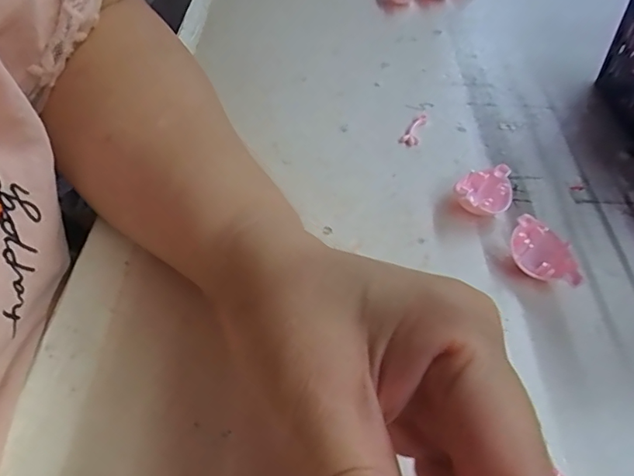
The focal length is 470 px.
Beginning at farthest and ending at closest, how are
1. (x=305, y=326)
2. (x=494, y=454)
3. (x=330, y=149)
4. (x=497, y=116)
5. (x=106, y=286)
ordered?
(x=497, y=116) > (x=330, y=149) > (x=106, y=286) > (x=305, y=326) > (x=494, y=454)

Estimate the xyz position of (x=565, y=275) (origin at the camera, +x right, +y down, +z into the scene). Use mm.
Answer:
(116, 17, 221)

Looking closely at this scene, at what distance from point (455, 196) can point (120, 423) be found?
7.61 inches

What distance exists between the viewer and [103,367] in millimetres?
193

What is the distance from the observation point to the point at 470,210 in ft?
0.839

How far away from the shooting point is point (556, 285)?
224 millimetres

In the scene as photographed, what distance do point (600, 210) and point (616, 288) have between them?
0.055 metres

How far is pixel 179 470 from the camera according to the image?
0.169 meters

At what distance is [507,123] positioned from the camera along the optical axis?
12.57 inches

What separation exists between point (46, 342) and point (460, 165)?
23.9 centimetres

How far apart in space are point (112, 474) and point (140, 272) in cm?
8.9

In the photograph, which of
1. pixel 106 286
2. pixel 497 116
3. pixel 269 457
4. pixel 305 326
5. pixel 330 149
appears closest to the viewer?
pixel 305 326

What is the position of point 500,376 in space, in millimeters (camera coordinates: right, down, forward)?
(41, 31, 107)

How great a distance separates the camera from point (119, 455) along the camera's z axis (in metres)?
0.172

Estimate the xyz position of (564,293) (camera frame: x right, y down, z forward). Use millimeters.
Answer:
(116, 26, 223)

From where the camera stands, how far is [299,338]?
11.8 cm

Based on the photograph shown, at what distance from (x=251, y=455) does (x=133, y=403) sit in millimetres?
52

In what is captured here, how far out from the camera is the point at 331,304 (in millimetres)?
123

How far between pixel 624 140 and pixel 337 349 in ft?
0.936

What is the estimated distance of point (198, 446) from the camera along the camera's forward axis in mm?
175

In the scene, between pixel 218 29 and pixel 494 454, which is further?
pixel 218 29

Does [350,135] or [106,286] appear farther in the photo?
[350,135]

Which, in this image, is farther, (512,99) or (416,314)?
(512,99)
